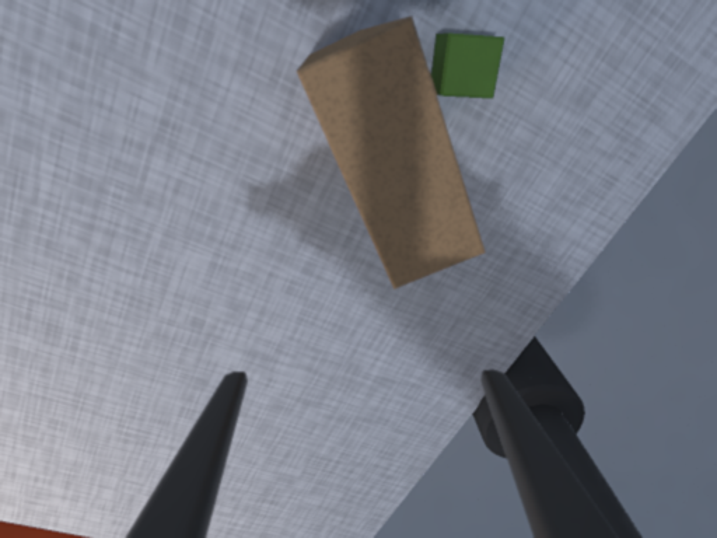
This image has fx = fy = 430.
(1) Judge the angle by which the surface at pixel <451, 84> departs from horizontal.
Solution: 2°
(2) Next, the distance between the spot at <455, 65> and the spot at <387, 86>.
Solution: 13 cm
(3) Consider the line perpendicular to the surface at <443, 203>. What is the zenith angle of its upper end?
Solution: 0°
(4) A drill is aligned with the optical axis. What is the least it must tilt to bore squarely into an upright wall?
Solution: 62°
